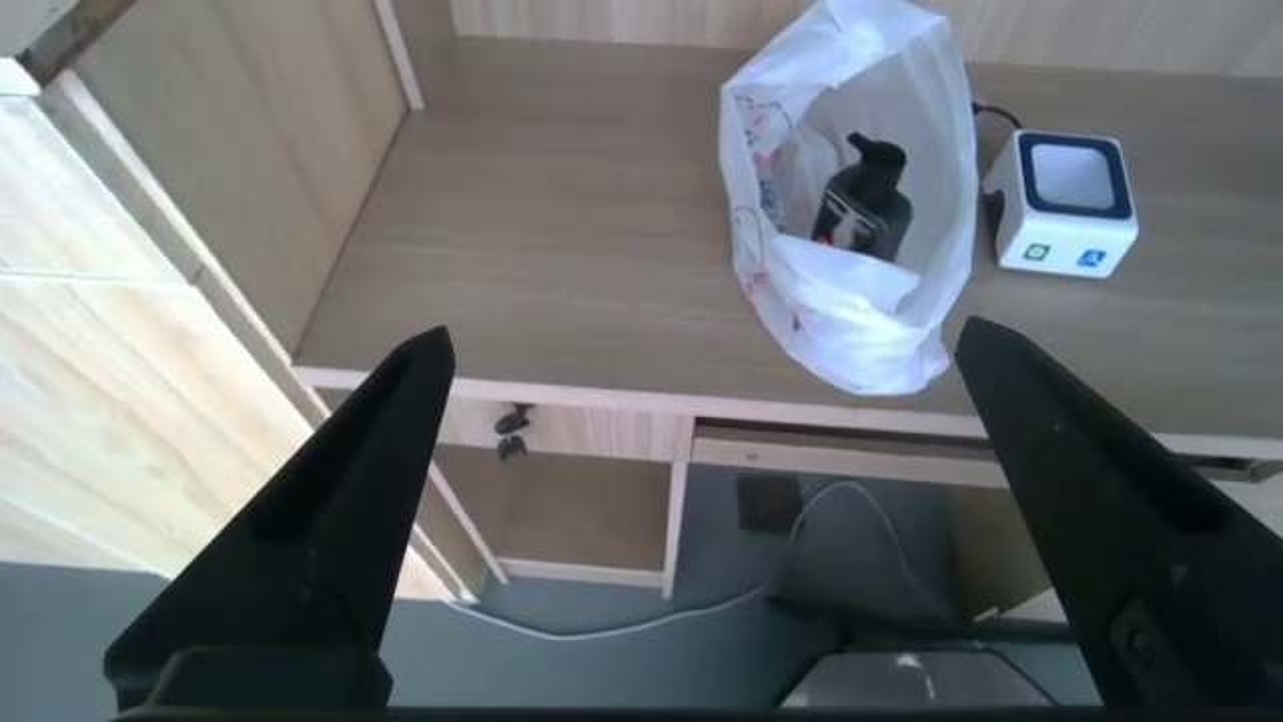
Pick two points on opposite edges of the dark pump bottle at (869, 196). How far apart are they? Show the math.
Real size ≈ 6.2 cm
Endpoints: (829, 184), (911, 210)
Size in the image = √((911 - 829)² + (210 - 184)²) = 86 px
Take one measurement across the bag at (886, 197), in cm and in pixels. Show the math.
Real size ≈ 18.2 cm
Endpoints: (730, 197), (975, 197)
Size in the image = 975 - 730 = 245 px
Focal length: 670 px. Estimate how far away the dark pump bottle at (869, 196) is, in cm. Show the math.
Depth = focal length · real size / size in the image = 670 · 6.2 / 86 = 48.3 cm
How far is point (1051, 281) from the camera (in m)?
0.583
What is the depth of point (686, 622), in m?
1.112
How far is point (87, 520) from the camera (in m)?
0.853
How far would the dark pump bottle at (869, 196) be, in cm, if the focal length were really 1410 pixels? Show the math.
Depth = focal length · real size / size in the image = 1410 · 6.2 / 86 = 101.7 cm
